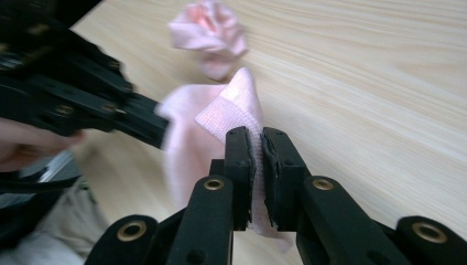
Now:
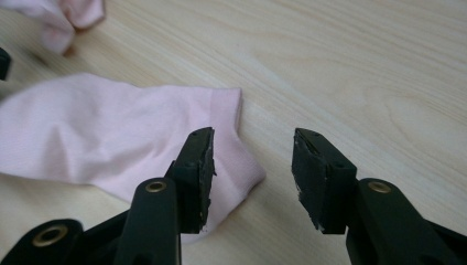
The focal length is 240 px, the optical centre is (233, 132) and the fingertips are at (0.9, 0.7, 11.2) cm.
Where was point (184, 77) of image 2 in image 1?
[331, 91]
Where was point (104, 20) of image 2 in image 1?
[247, 52]
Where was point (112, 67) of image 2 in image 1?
[261, 87]
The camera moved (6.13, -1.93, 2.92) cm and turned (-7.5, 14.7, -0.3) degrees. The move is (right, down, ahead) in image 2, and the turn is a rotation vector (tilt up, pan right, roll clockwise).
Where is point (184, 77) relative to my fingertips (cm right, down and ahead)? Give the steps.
Match in image 1: (331, 91)
Lens distortion: small
With the camera's turn undone = (331, 91) rotated by (7.5, -14.7, 0.3) degrees = (267, 62)
Parallax in x = 267 − 184 = 83 px
Pixels from centre = 267 − 233 = 34 px
Depth = (focal length × move right − pixels from centre × move ahead) / parallax = (240 × 6.13 − 34 × 2.92) / 83 = (1471.2 − 99.28) / 83 = 1371.92 / 83 = 16.5 cm
Right of the camera = (x − centre x) × depth / focal length = (184 − 233) × 16.5 / 240 = -3.4 cm
Down from the camera = (y − centre y) × depth / focal length = (77 − 132) × 16.5 / 240 = -3.8 cm
From the fingertips = (right, down, depth) − fingertips = (-3.4, -3.8, 16.5) − (0.9, 0.7, 11.2) = (-4.3, -4.5, 5.3) cm
Between the fingers? no
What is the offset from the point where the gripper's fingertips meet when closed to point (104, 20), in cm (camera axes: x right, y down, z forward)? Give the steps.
Match in image 1: (247, 52)
Lens distortion: small
With the camera's turn undone = (247, 52) rotated by (7.5, -14.7, 0.3) degrees = (184, 13)
Parallax in x = 184 − 104 = 80 px
Pixels from centre = 184 − 233 = -49 px
Depth = (focal length × move right − pixels from centre × move ahead) / parallax = (240 × 6.13 − (-49) × 2.92) / 80 = (1471.2 − (-143.08)) / 80 = 1614.28 / 80 = 20.2 cm
Right of the camera = (x − centre x) × depth / focal length = (104 − 233) × 20.2 / 240 = -10.9 cm
Down from the camera = (y − centre y) × depth / focal length = (20 − 132) × 20.2 / 240 = -9.4 cm
From the fingertips = (right, down, depth) − fingertips = (-10.9, -9.4, 20.2) − (0.9, 0.7, 11.2) = (-11.8, -10.1, 9.0) cm
Between the fingers? no
